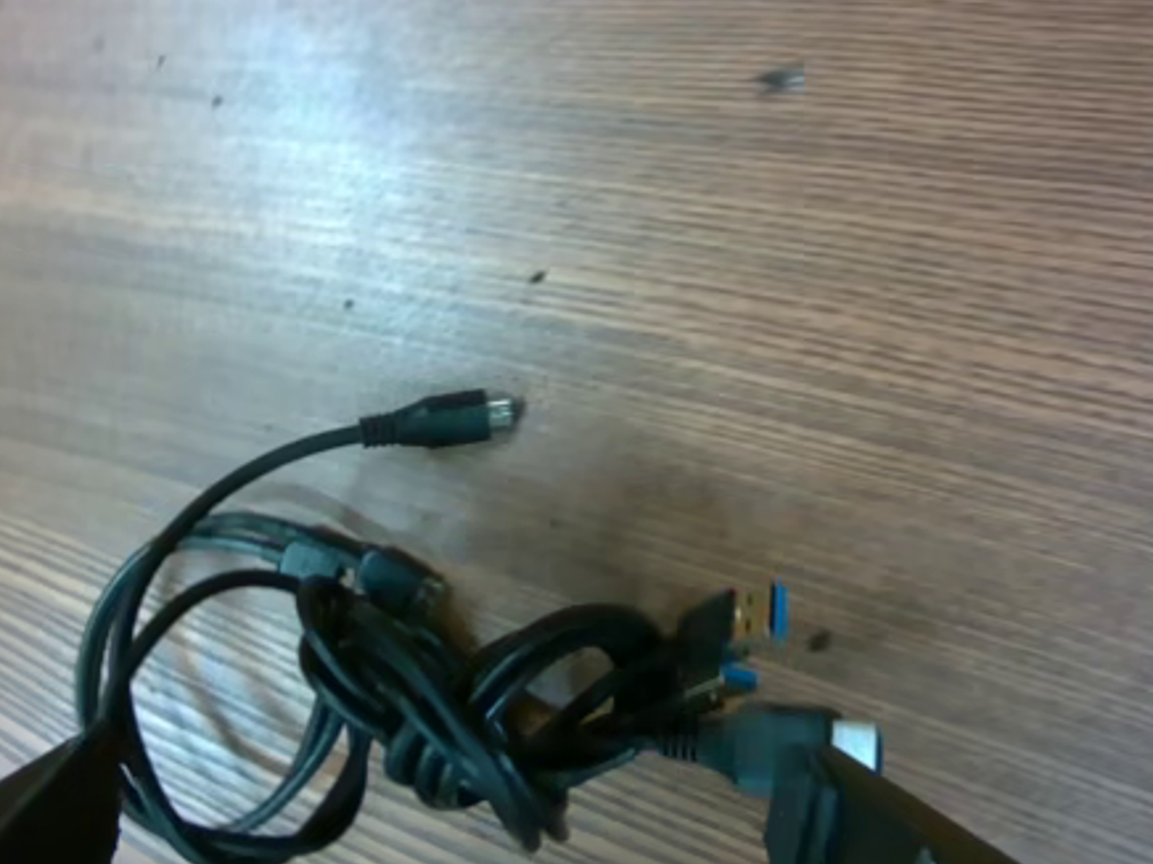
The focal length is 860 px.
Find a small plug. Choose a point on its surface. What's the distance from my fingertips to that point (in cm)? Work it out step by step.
Where the fingertips would meet: at (455, 783), depth ≈ 9.5 cm
Small plug: at (456, 418), depth ≈ 25.9 cm
Forward = object depth - fingertip depth = 25.9 - 9.5 = 16.4 cm
Right of the fingertips ≈ 0.0 cm
Down from the fingertips ≈ -5.0 cm
Straight-line distance = √(forward² + right² + down²) = √(16.4² + 0.0² + (-5.0)²) = 17.1 cm
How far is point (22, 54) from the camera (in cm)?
31.9
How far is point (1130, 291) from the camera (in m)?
0.19
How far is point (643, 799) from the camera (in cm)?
25.1
